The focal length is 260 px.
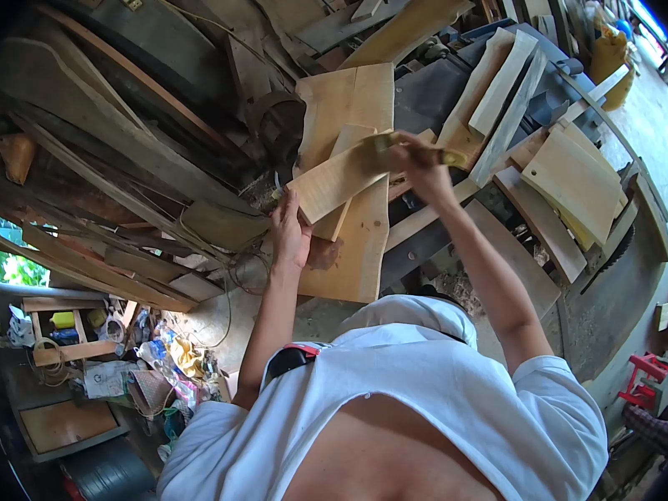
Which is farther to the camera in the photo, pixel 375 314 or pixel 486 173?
pixel 486 173

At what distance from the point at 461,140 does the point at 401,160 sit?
0.231 metres

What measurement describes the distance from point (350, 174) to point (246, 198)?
1.244 metres

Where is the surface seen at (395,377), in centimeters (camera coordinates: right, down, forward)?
(5.1, 10.5, 19.1)

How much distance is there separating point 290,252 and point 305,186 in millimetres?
117

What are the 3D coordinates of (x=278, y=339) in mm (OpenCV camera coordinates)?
(-83, 134, 367)

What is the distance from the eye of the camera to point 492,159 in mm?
452

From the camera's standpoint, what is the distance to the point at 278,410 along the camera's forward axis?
0.179 metres

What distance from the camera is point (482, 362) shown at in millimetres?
168

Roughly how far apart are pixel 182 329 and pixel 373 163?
6.170ft

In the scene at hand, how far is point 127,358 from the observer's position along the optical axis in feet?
5.430

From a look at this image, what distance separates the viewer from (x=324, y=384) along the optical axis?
0.645 ft

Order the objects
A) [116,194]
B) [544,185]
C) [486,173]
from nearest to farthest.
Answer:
[544,185] → [486,173] → [116,194]

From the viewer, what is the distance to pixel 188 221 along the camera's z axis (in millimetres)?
1139

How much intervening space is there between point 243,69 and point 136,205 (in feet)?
2.720

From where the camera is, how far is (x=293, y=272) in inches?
15.19

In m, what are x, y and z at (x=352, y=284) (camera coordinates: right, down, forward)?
(0.035, 0.066, 0.498)

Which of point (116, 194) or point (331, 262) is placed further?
point (116, 194)

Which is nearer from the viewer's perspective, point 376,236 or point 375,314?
point 375,314

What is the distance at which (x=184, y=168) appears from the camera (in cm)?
94.8

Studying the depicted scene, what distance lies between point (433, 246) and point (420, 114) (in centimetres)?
31.3

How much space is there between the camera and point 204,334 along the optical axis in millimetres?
1613

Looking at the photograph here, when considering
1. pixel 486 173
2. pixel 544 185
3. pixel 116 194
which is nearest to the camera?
pixel 544 185
